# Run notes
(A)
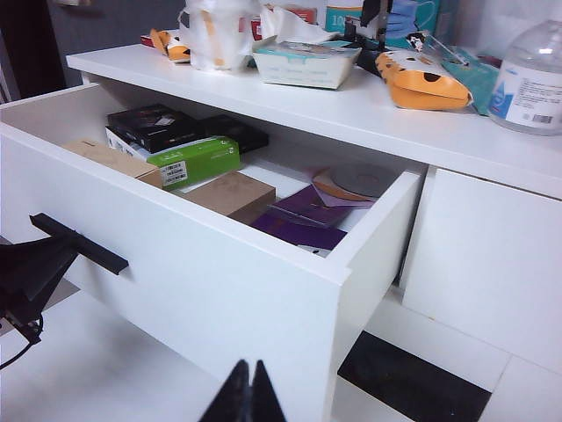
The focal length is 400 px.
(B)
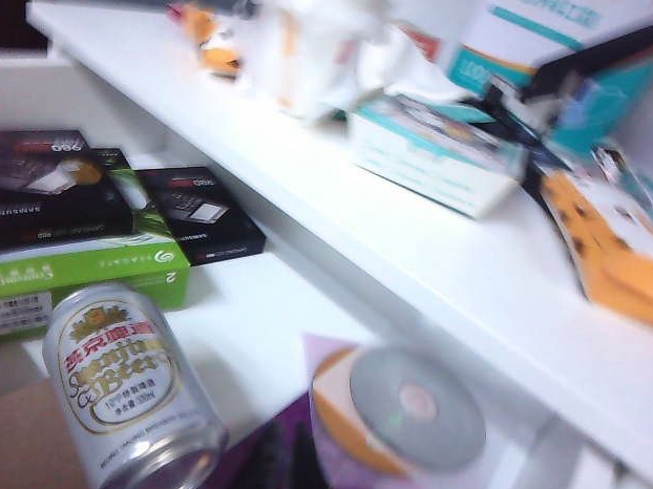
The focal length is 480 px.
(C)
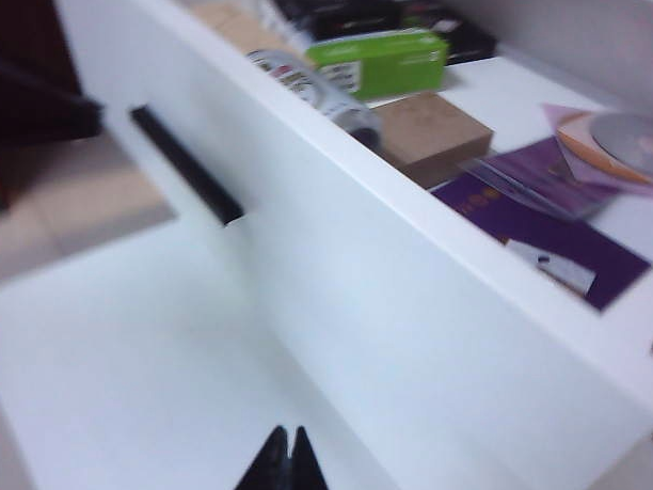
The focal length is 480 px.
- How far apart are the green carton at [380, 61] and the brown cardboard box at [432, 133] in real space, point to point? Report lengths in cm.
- About 11.2 cm.
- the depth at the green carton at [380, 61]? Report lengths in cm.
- About 46.5 cm.
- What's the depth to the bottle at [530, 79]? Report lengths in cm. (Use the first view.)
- About 39.6 cm.
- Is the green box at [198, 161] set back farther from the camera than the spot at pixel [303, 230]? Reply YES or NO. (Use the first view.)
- YES.
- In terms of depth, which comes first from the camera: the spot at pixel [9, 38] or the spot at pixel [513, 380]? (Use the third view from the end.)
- The spot at pixel [513, 380].
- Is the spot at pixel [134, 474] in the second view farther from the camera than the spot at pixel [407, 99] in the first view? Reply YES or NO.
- NO.
